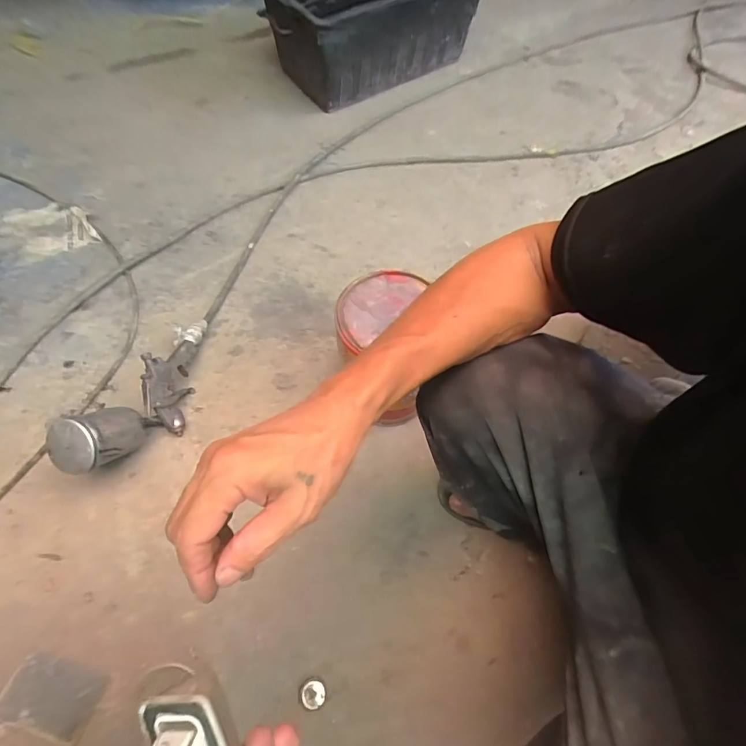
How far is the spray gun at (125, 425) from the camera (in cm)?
69.1
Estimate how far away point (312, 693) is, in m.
0.56
